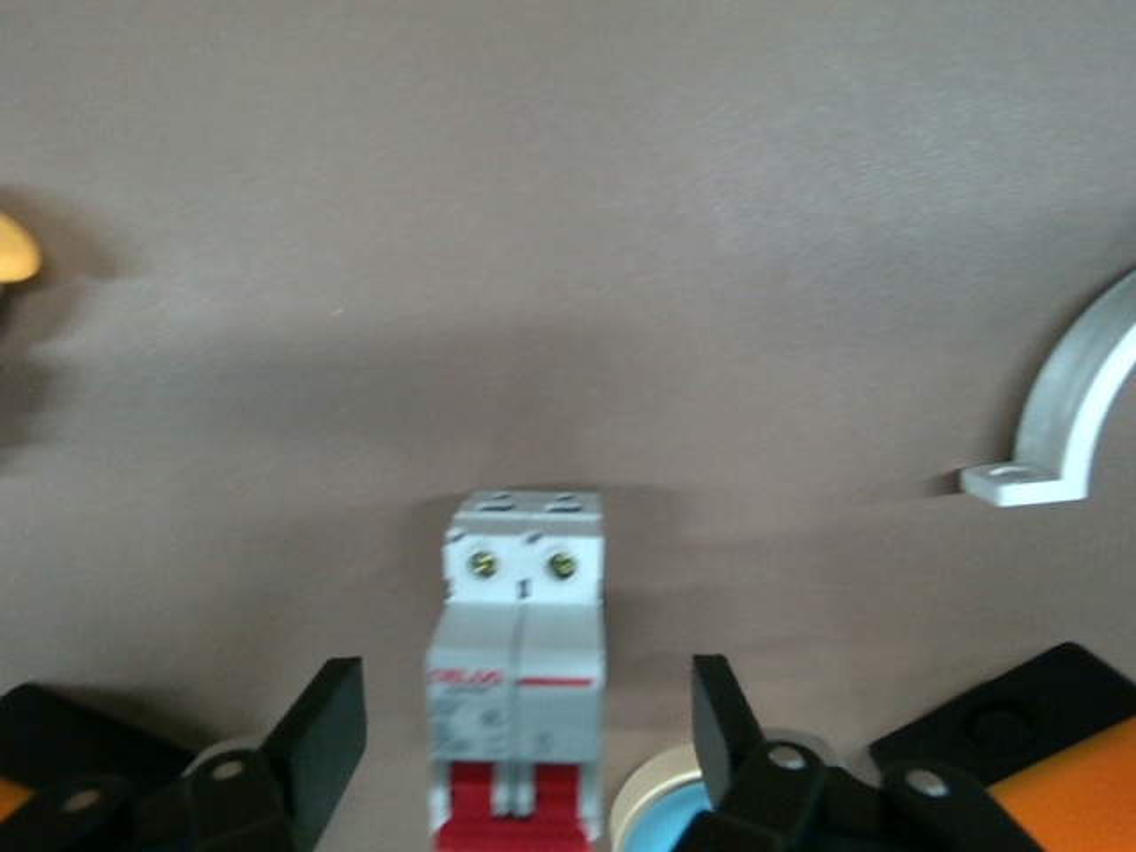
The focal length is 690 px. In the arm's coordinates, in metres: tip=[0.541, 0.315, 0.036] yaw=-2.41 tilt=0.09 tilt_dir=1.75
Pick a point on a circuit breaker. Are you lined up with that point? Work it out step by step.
Circuit breaker: pixel (519, 693)
Spot straight below the gripper: (527, 678)
Error right in the image ≈ 0.001 m
Error up in the image ≈ 0.011 m, ignoring height (the point only appears below the landing spot because of the viewpoint)
Image right, in the arm's axes = (cos(yaw), sin(yaw)) = (cos(-2.41), sin(-2.41)) = (-0.744, -0.668)
Image up, in the arm's axes = (-sin(yaw), cos(yaw)) = (0.668, -0.744)
Move = error right * image right + error up * image up = 0.001 * (-0.744, -0.668) + 0.011 * (0.668, -0.744) = (0.007, -0.009) m
New position = tip + move = (0.541, 0.315) + (0.007, -0.009) = (0.548, 0.306) m
Length of the move = sqrt(0.007^2 + (-0.009)^2) = 0.011 m
Lined up (within 0.02 m)? 0.011 < 0.02, so yes
